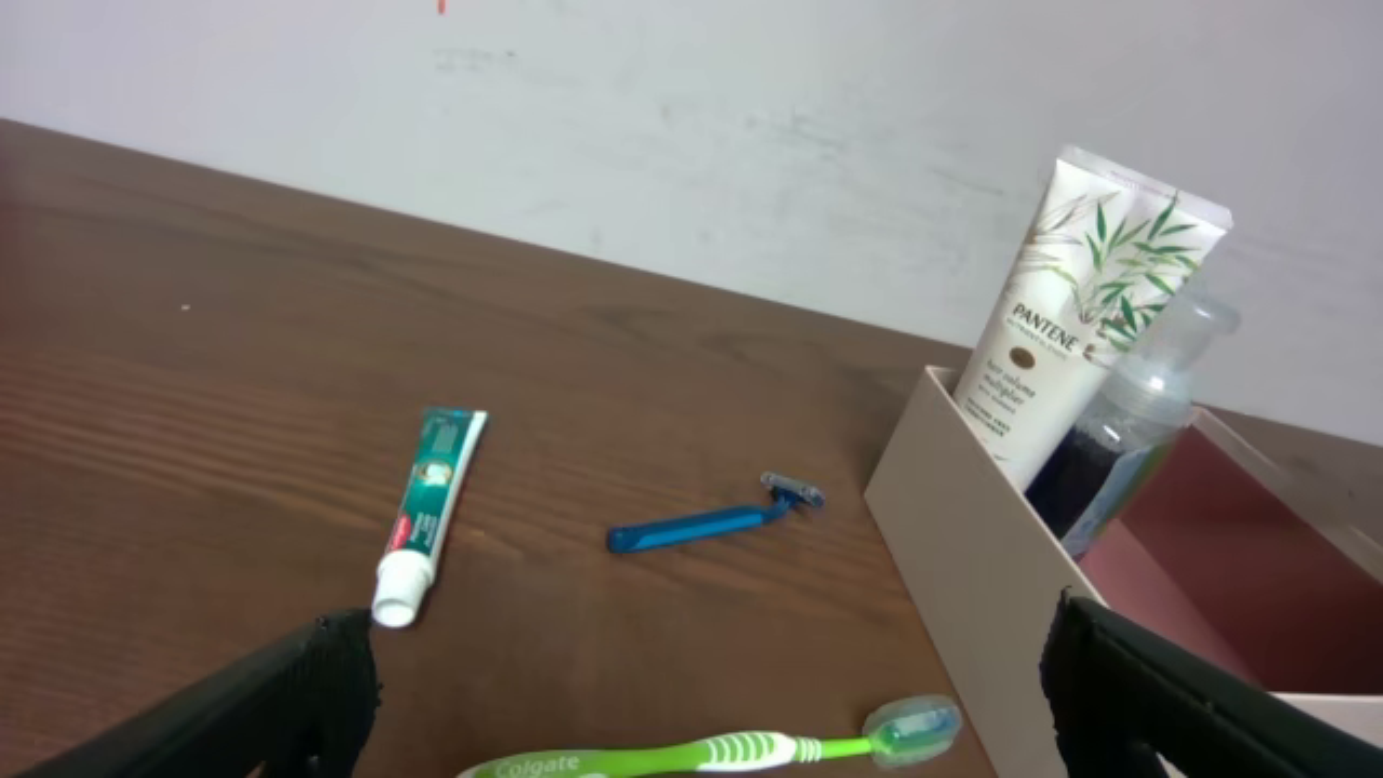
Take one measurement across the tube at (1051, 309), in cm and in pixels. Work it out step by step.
Physical span ≈ 12.4 cm
Edge pixels: (966, 417), (1152, 182)
Apparent span = √((1152 − 966)² + (417 − 182)²) = 300 px
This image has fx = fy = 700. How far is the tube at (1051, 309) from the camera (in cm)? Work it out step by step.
Distance = focal length × physical span / apparent span = 700 × 12.4 / 300 = 28.9 cm
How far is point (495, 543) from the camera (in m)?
0.32
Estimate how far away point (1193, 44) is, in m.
0.51
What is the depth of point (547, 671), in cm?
27.2
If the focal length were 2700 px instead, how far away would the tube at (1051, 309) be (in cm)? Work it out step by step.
Distance = focal length × physical span / apparent span = 2700 × 12.4 / 300 = 111.6 cm
